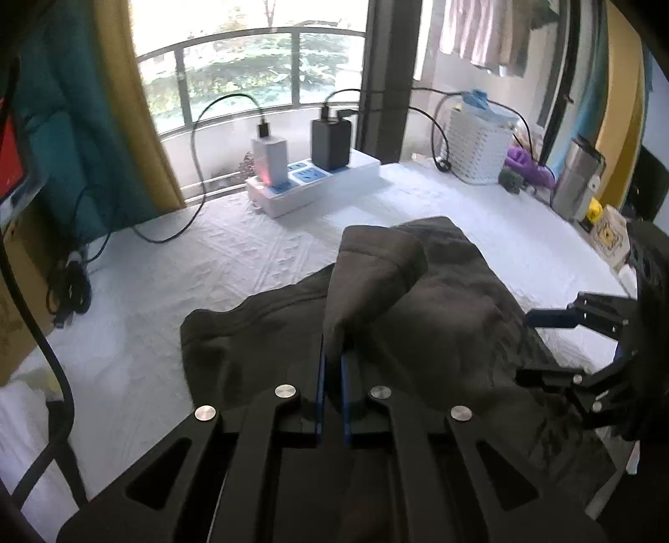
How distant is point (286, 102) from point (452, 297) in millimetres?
1894

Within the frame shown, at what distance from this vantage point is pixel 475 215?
0.32 m

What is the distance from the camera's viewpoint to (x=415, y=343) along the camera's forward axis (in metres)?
0.17

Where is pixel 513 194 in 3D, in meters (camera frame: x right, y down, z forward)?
(0.336, -0.151, 0.374)

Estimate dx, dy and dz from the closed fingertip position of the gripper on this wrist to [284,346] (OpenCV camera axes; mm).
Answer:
(-33, 14, 38)

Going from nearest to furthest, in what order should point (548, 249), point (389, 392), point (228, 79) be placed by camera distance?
point (389, 392)
point (548, 249)
point (228, 79)

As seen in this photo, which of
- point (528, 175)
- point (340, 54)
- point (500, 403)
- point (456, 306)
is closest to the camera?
point (500, 403)

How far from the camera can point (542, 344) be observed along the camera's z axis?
17.9 centimetres

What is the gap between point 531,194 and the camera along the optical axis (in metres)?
0.38

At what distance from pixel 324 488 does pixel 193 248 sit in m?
0.25

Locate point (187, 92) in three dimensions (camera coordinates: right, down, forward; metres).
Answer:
(-0.950, -1.190, 1.143)

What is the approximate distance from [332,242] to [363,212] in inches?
2.65

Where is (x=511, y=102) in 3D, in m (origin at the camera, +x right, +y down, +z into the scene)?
(1.450, -1.408, 1.341)

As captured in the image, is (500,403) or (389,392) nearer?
(389,392)

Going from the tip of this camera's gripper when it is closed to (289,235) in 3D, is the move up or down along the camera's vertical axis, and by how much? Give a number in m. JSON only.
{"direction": "up", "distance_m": 0.076}

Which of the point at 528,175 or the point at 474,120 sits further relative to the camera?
the point at 528,175

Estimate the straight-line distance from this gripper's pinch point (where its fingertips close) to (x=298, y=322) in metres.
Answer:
0.06

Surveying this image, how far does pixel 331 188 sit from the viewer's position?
12.55 inches

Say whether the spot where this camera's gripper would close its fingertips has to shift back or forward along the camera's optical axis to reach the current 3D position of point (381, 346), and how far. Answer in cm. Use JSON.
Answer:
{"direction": "forward", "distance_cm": 3.1}

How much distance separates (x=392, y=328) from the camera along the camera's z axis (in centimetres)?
17.1

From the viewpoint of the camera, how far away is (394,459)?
51 millimetres

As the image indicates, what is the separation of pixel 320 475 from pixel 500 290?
8.49 inches

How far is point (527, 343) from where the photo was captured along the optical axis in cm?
17.7

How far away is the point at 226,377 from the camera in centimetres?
15.0

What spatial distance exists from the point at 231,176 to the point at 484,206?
5.020ft

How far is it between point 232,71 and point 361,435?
75.95 inches

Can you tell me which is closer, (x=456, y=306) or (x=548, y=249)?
(x=456, y=306)
